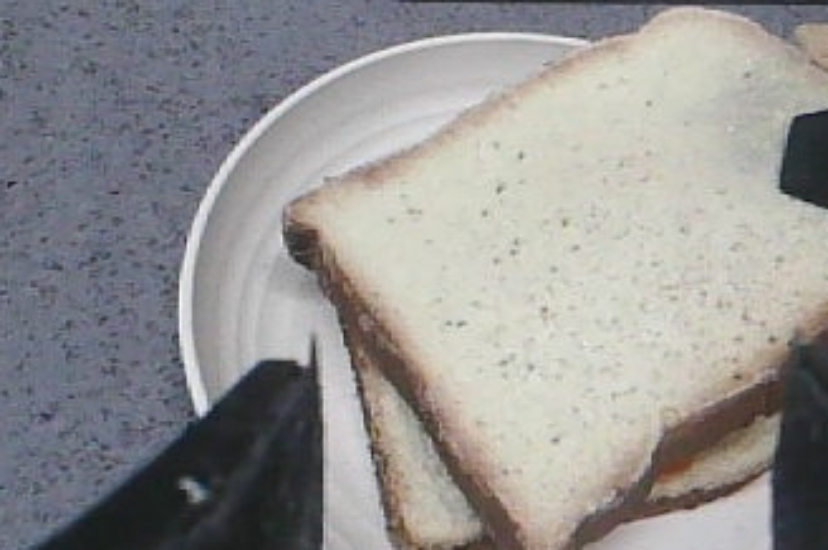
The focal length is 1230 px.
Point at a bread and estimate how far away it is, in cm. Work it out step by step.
Location: (584, 276)
Endpoints: (512, 89), (745, 422)
Apparent span = √((745 - 512)² + (422 - 89)²) = 406 px
True span ≈ 10.4 cm
Distance = focal length × true span / apparent span = 1230 × 10.4 / 406 = 31.5 cm
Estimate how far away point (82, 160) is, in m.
0.349
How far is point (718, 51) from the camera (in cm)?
34.6
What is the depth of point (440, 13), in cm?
42.3
